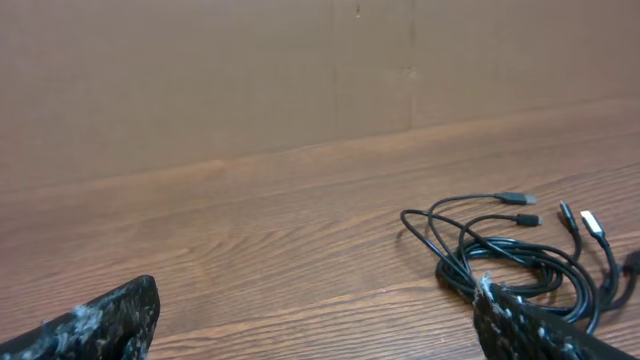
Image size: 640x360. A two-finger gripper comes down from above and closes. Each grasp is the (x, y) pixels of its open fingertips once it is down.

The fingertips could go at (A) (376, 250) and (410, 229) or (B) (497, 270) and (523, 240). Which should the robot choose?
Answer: B

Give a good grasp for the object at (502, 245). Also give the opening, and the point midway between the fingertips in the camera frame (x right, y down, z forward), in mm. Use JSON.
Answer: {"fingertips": [[451, 302], [483, 271]], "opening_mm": 53, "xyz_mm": [135, 97, 297]}

